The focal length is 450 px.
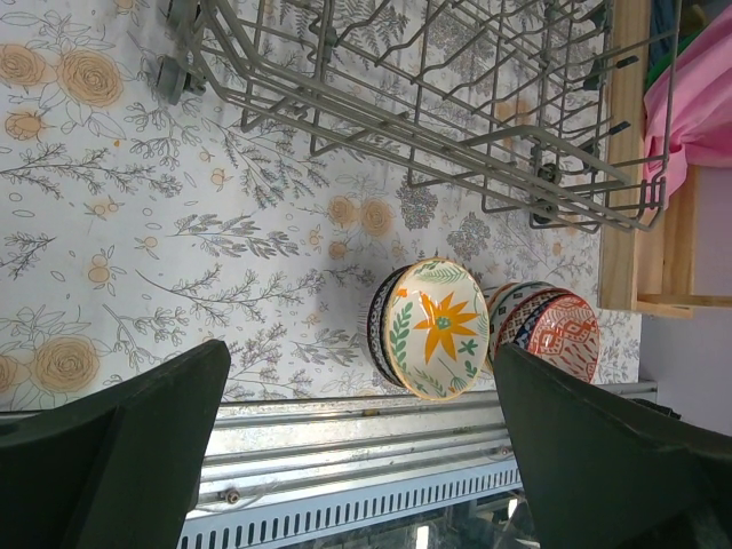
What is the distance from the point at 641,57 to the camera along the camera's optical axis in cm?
68.8

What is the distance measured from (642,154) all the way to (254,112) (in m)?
0.609

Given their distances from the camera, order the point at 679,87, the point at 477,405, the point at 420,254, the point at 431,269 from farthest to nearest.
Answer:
the point at 679,87 > the point at 477,405 > the point at 420,254 > the point at 431,269

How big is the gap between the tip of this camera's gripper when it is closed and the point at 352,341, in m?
0.294

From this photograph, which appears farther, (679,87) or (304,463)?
(679,87)

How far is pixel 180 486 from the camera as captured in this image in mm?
112

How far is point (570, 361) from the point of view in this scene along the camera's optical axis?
478 millimetres

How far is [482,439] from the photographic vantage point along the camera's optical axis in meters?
0.549

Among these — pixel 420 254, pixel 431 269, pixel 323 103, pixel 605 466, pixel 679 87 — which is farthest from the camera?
pixel 679 87

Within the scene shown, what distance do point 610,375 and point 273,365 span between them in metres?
0.599

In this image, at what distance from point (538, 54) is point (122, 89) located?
508 mm

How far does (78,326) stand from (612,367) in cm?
75.7

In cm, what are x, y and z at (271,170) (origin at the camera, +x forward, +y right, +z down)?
(39.1, -8.6, -9.8)

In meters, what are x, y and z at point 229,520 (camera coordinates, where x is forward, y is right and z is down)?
(0.371, -0.118, 0.201)

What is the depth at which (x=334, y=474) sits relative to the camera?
429 millimetres

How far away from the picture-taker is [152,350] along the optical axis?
337mm

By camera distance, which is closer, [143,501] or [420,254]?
[143,501]

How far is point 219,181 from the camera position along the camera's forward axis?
366 millimetres

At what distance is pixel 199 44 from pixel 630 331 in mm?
783

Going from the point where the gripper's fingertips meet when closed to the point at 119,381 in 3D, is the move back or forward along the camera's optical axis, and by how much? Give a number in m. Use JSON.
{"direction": "forward", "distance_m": 0.163}

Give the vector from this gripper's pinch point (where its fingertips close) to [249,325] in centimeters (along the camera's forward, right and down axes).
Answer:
(23.2, -9.9, 1.9)

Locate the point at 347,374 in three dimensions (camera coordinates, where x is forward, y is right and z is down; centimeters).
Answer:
(43.8, -2.2, 9.1)

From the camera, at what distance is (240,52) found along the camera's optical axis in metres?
0.348

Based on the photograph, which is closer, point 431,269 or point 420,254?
point 431,269

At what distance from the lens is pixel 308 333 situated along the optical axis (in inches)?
16.27

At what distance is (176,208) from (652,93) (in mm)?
704

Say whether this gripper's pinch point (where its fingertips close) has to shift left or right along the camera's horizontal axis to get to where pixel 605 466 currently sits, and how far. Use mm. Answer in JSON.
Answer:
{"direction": "right", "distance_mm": 47}
